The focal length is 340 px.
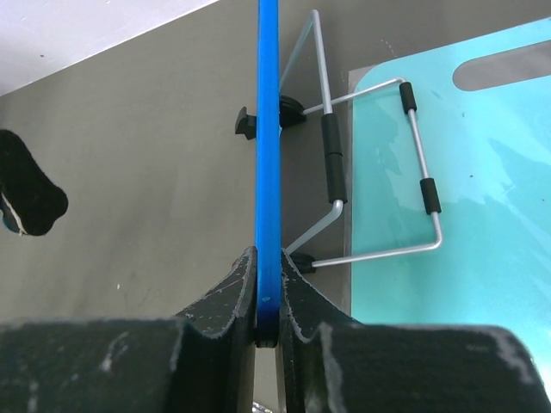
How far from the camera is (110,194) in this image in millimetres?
457

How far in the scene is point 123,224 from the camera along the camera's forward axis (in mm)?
426

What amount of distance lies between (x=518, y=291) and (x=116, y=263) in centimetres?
40.1

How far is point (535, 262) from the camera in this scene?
0.216 meters

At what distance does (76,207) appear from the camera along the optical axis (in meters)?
0.488

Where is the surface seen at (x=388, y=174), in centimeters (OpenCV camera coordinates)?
(9.4, -2.9, 27.8)

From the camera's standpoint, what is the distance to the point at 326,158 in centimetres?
28.4

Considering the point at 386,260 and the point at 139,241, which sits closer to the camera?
the point at 386,260

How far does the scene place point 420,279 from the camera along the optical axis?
0.245 meters

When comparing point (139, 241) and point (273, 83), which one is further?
point (139, 241)

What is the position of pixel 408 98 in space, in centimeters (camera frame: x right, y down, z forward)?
(11.2, -9.3, 28.2)

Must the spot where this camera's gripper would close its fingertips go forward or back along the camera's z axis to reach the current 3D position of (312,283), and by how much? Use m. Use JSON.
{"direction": "forward", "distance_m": 0.135}

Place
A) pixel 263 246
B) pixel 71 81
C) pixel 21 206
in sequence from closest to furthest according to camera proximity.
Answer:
pixel 263 246 → pixel 21 206 → pixel 71 81

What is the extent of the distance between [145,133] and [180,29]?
0.173 metres

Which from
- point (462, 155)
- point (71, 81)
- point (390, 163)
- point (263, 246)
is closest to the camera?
point (263, 246)

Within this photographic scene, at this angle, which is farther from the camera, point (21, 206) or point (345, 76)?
point (345, 76)

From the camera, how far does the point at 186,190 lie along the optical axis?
38.9 cm

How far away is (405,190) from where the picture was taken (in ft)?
0.881

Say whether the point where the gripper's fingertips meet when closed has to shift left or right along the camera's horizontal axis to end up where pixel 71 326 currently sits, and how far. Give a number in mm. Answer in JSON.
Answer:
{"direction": "left", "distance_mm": 16}

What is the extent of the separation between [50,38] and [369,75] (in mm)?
585

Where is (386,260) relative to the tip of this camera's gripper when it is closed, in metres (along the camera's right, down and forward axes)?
(0.090, 0.019, 0.111)

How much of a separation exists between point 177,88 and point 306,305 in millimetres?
439

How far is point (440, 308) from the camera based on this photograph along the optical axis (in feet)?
0.767

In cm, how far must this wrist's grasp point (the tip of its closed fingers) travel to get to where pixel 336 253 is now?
14.5

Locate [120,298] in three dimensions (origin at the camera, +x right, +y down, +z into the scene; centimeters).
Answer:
(-18.0, 10.3, 38.9)

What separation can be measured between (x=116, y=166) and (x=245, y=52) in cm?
23.5

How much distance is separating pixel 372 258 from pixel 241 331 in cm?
21.3
